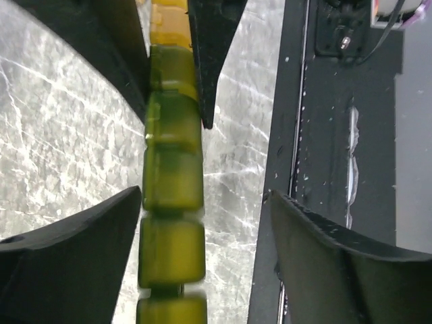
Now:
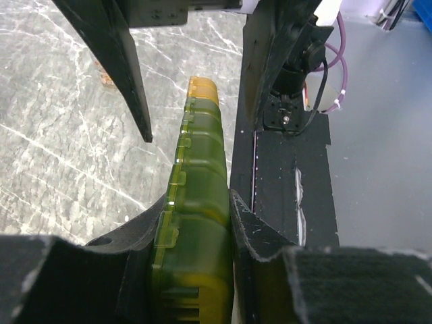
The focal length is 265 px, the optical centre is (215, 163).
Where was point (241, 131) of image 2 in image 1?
[286, 60]
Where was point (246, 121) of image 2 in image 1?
[292, 45]
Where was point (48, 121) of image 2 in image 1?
[67, 59]
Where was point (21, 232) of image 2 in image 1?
[61, 182]
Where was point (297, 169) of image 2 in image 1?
[353, 108]
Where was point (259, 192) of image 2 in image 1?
[305, 137]
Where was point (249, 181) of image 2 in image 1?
[293, 123]
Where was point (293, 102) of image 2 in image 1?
[357, 15]
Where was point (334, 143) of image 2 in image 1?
[407, 72]
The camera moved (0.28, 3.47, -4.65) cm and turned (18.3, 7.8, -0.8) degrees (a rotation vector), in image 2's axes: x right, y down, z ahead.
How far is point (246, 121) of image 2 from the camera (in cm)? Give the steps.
Match in image 1: (292, 45)
Lens distortion: small
Corrected for the turn = (292, 45) rotated by (-18.3, -7.8, 0.8) degrees = (250, 139)
Parallax in y = 139 - 121 = 18 px
Pixels from centre = 139 - 163 = -24 px
Depth = (focal length * move down - pixels from centre * move ahead) / parallax = (265 * 3.47 - (-24) * (-4.65)) / 18 = (919.55 - 111.6) / 18 = 807.95 / 18 = 44.9 cm
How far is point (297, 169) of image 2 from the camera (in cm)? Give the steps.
Match in image 1: (353, 108)
Lens distortion: small
Corrected for the turn = (353, 108) rotated by (-18.3, -7.8, 0.8) degrees = (308, 196)
Parallax in y = 196 - 169 = 27 px
Pixels from centre = 196 - 163 = 33 px
Depth = (focal length * move down - pixels from centre * move ahead) / parallax = (265 * 3.47 - 33 * (-4.65)) / 27 = (919.55 - (-153.45)) / 27 = 1073 / 27 = 39.7 cm
